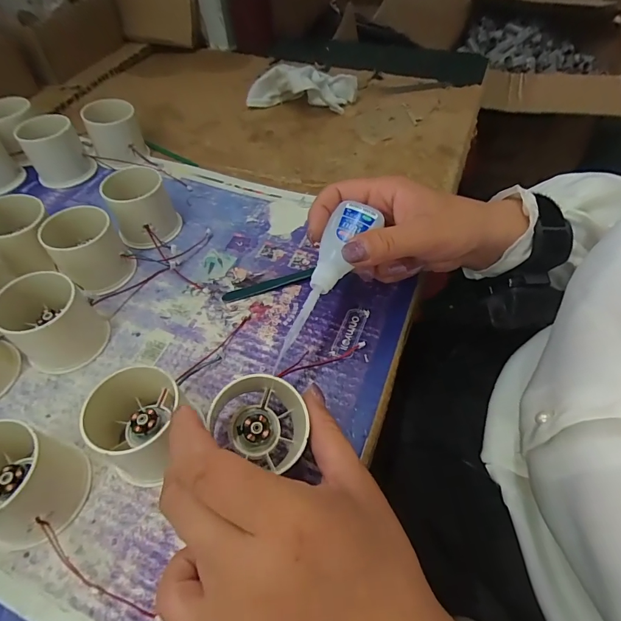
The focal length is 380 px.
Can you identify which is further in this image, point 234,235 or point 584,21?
point 584,21

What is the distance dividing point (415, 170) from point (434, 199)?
17.1 cm

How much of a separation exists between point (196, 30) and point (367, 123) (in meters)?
0.425

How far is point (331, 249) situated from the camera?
0.246 metres

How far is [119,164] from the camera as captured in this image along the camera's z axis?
1.317 ft

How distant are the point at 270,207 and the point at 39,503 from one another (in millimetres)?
288

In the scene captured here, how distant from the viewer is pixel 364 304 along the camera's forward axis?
303 millimetres

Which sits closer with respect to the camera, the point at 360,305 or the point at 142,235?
the point at 360,305

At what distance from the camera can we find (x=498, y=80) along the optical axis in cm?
110.2

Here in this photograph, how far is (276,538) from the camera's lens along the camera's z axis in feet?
0.449

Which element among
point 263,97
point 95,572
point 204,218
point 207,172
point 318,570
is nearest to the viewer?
point 318,570

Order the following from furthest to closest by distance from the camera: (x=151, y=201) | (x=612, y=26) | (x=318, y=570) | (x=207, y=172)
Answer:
(x=612, y=26), (x=207, y=172), (x=151, y=201), (x=318, y=570)

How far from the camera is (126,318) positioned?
30.0cm

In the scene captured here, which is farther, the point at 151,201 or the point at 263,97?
the point at 263,97

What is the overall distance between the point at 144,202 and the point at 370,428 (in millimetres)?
251

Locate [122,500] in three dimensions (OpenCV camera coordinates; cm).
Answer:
(-10.8, 11.0, 22.2)

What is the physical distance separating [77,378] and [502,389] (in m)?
0.316

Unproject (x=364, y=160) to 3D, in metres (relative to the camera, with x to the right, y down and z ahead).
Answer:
(0.060, -0.165, 0.423)

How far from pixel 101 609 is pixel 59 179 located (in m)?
0.374

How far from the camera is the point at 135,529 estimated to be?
0.697 feet

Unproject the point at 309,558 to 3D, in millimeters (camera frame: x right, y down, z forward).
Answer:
(0, 88, 136)

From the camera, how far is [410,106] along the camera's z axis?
19.40 inches

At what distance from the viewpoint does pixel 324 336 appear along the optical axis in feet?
0.936
